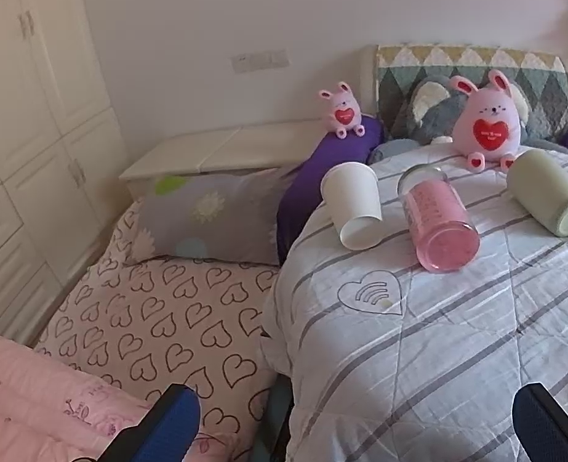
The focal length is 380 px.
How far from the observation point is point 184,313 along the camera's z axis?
106.3 cm

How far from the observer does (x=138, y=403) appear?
658 mm

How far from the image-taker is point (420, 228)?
0.37 meters

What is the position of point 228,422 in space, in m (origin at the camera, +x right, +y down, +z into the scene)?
(-0.134, 0.406, 0.746)

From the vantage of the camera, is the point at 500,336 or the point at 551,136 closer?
the point at 500,336

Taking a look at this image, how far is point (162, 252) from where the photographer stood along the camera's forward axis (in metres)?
1.30

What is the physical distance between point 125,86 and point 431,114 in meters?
1.58

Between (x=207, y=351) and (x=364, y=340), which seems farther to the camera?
(x=207, y=351)

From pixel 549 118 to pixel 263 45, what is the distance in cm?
113.2

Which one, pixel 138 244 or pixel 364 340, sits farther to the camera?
pixel 138 244

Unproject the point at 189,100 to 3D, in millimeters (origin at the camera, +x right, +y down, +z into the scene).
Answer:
(-477, -642, 1756)

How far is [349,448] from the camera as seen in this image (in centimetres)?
29.9

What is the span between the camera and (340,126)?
1.10m

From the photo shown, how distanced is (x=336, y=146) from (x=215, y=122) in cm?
92.7

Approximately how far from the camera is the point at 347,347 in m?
0.33

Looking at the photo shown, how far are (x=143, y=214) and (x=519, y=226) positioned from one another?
1.28 m

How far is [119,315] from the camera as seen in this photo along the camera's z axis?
1.13 meters

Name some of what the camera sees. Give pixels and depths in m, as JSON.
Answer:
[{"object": "pink rabbit plush", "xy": [488, 118], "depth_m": 0.511}, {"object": "pale green cup", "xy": [546, 198], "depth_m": 0.370}, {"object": "heart-print mattress", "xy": [158, 316], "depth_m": 1.080}, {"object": "white paper cup", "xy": [353, 205], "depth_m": 0.419}, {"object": "pink jar-like cup", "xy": [438, 225], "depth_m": 0.345}, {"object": "round table", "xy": [516, 340], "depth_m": 0.281}]
